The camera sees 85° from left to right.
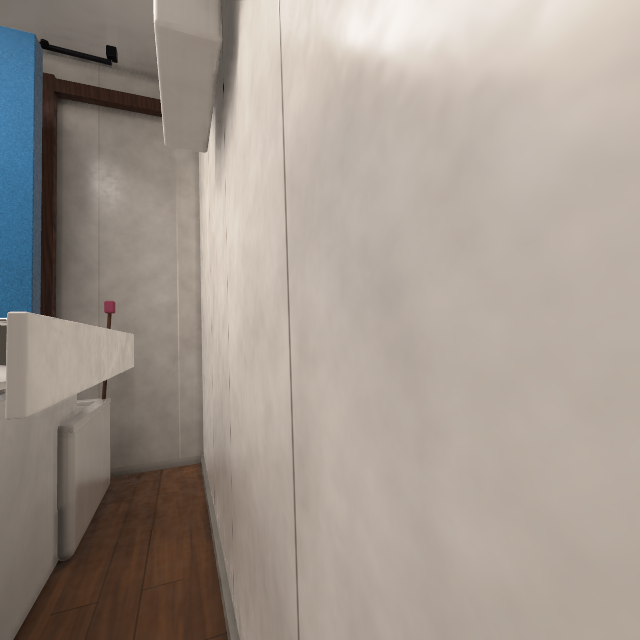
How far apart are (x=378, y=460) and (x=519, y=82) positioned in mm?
216

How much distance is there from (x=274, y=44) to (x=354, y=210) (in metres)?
0.374

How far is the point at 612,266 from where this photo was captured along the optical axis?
0.106m

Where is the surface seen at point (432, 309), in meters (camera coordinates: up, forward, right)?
(0.006, 0.182, 0.059)

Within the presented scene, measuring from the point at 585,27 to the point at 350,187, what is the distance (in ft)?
0.552

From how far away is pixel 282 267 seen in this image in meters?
0.451

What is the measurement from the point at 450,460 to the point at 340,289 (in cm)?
15.7

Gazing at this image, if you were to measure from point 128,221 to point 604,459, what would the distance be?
100.14 inches

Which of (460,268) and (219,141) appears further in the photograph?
(219,141)

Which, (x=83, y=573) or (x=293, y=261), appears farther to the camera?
(x=83, y=573)

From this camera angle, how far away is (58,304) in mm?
2028

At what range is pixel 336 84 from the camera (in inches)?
11.42

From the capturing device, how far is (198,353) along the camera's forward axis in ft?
7.527

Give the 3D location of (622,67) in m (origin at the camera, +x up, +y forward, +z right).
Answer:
(0.075, 0.103, 0.090)

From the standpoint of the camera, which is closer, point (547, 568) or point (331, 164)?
point (547, 568)

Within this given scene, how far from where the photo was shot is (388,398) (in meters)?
0.223

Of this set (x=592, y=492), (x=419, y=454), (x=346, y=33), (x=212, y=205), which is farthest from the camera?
(x=212, y=205)

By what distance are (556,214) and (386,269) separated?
109 millimetres

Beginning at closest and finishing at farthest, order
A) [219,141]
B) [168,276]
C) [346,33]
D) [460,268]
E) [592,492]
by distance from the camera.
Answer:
[592,492] < [460,268] < [346,33] < [219,141] < [168,276]

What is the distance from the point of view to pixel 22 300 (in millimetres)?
1507

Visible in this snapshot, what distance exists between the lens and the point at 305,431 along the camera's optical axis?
37.4cm

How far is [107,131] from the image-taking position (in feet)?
7.154

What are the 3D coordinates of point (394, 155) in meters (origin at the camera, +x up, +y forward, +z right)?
(0.101, 0.213, 0.046)
